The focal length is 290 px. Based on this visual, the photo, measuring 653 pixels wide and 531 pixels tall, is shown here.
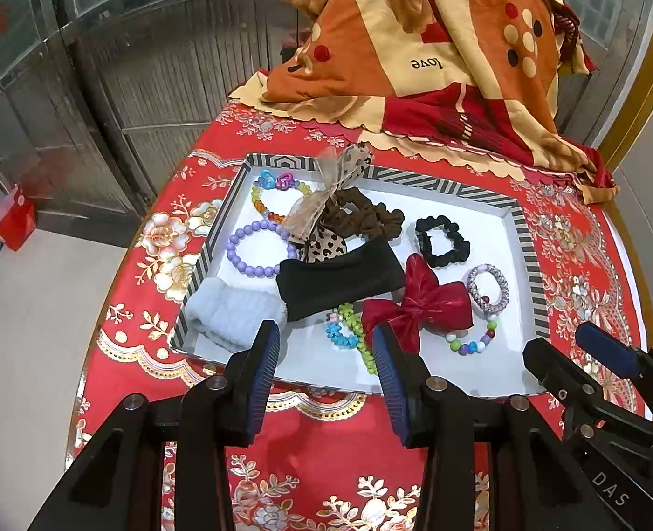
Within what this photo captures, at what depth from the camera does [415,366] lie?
0.296ft

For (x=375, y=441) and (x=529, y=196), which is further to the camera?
(x=529, y=196)

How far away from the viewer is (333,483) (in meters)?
0.181

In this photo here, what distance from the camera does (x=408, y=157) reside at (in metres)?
0.366

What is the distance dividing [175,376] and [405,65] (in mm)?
536

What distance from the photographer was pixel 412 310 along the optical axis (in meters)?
0.226

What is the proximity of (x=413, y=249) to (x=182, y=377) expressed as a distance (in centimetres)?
25.6

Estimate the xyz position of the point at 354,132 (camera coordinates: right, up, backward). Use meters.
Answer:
(0.042, 0.194, -0.385)

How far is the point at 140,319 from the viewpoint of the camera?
23.6cm

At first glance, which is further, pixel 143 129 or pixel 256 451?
pixel 143 129

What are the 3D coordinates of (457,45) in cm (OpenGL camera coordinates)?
(22.4, 37.0, -34.1)

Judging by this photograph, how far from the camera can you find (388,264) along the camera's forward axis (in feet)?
0.793

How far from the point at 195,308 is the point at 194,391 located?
14.7 centimetres

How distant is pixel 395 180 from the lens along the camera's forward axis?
1.007 ft

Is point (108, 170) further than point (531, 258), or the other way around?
point (108, 170)

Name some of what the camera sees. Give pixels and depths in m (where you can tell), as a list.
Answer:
- red bow (426, 307): 0.228 m
- red box (11, 218)

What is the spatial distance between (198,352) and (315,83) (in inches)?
16.77

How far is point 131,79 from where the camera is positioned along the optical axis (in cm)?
59.7
